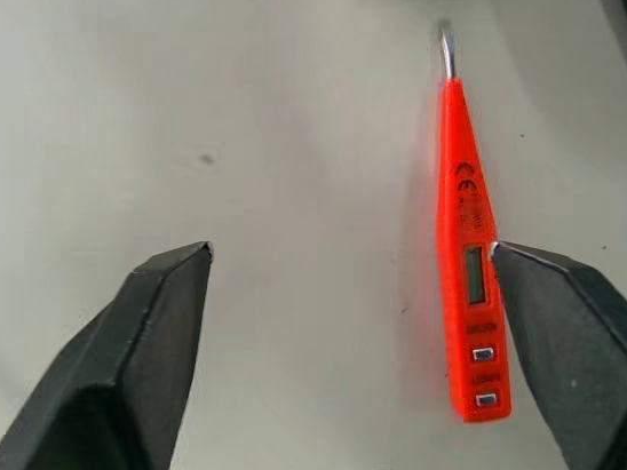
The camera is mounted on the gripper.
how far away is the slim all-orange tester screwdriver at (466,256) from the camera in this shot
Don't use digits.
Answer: Five inches
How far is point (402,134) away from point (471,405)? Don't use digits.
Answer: Three inches
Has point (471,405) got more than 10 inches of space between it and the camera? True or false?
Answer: False
